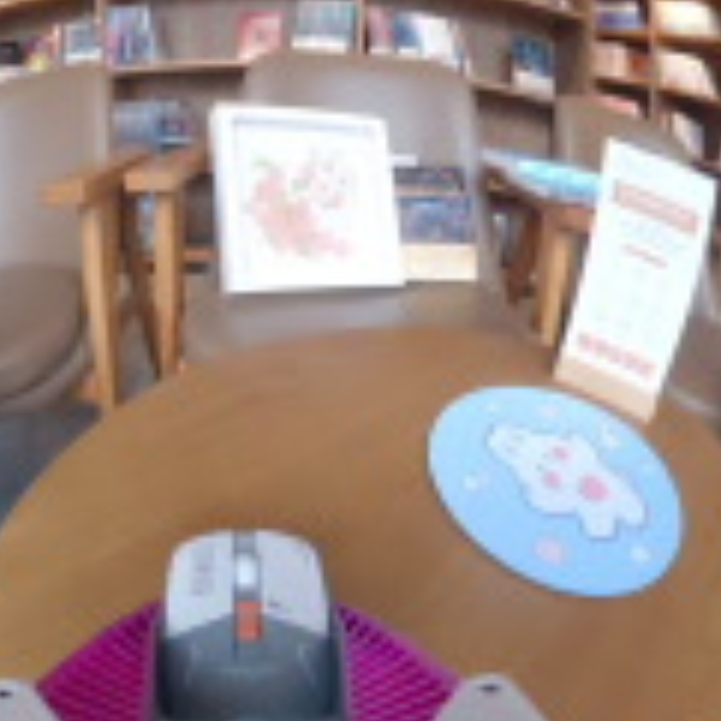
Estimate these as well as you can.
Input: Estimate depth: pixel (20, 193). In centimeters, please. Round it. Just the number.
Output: 81
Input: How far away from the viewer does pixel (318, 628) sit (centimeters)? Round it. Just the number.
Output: 12
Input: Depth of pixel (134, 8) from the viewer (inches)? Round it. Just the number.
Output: 53
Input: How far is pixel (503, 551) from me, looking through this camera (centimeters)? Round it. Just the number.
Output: 27
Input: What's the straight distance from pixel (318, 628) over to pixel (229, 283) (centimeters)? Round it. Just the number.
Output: 65
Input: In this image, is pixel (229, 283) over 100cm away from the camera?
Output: no
